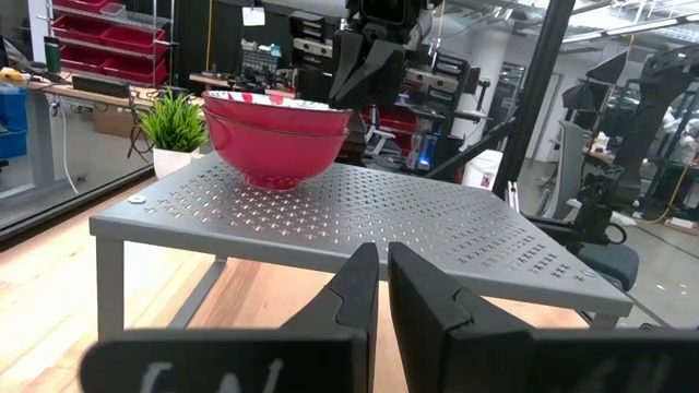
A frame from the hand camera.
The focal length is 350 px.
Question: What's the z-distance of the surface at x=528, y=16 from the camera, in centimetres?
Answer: ~368.1 centimetres

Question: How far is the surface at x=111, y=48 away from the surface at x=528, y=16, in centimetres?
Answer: ~426.3 centimetres

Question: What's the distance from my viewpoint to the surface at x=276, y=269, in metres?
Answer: ~0.462 metres

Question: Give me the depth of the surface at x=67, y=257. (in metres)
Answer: ~0.403 metres

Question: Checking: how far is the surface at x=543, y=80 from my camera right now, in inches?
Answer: ~27.4 inches

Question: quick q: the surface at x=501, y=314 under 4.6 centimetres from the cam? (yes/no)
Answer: no

